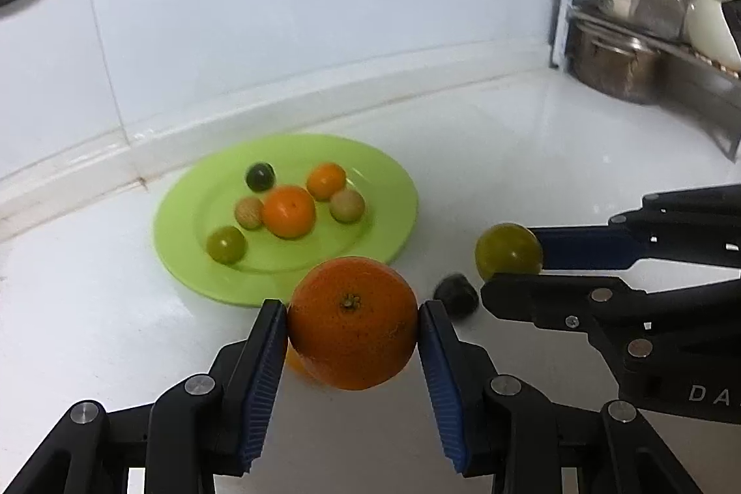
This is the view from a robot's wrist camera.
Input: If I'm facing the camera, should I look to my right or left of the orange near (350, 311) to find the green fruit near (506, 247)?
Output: left
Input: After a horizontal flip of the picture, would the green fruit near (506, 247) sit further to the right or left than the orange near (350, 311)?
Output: left
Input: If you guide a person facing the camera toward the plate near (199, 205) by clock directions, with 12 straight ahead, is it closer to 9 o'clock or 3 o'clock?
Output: 3 o'clock
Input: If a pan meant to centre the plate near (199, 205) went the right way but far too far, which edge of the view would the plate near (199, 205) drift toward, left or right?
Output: right
